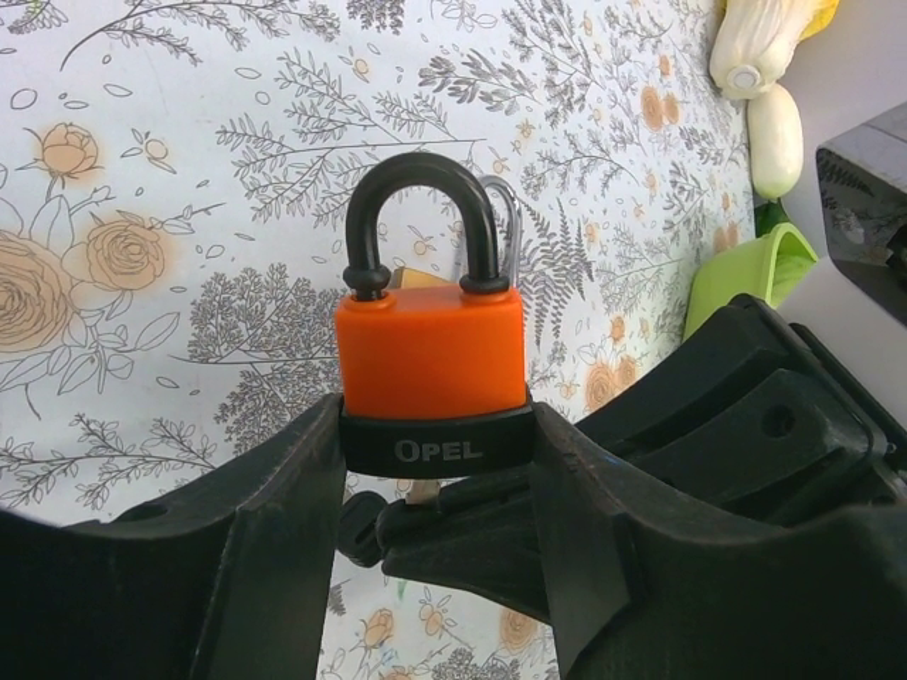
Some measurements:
**What would a ruler say the padlock at (432, 357) is, lengthwise? Use inches.**
2.8 inches

**How far from the camera would you say the padlock at (432, 357) is? Use inches.**
4.7 inches

**From this photo, how wide is the padlock at (432, 357)? Use inches.**
1.6 inches

